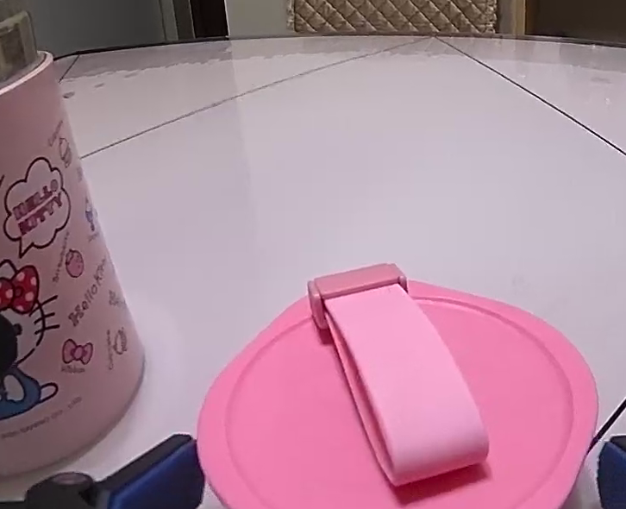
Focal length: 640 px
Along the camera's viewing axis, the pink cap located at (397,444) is 4.5 in out.
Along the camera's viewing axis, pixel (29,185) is 5.9 in out.
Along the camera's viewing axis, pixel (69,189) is 6.6 in out.
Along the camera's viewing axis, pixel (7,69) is 5.7 in out.
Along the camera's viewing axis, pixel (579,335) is 7.7 in out.
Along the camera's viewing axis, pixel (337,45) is 22.7 in out.
